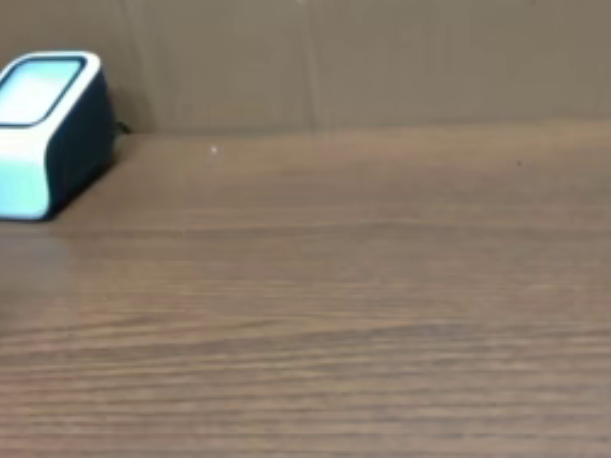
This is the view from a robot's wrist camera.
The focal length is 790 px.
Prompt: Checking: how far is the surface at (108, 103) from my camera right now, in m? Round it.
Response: It's about 0.64 m away.

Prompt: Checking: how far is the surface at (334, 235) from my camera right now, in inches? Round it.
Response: 20 in.

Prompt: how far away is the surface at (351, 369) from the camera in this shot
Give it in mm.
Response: It's roughly 396 mm from the lens.

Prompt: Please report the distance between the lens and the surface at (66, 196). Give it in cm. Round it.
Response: Around 60 cm.

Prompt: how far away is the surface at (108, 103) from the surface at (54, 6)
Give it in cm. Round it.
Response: Estimated: 11 cm.

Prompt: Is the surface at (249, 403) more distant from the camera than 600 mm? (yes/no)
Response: No.

